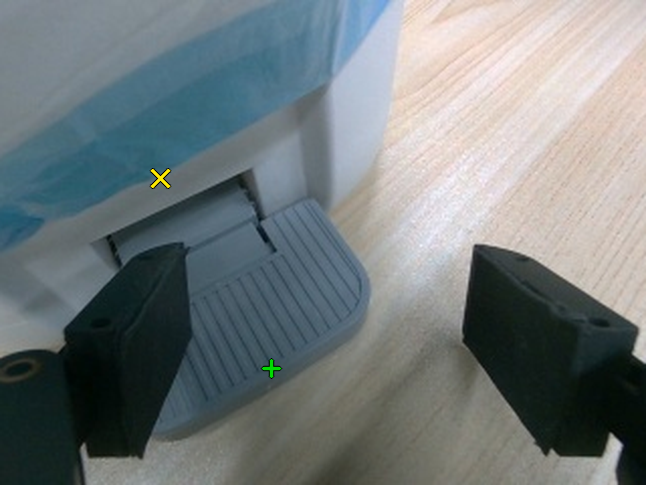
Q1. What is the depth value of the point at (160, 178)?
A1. 9 cm

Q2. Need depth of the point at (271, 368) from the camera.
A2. 10 cm

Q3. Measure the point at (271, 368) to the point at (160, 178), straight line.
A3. 5 cm

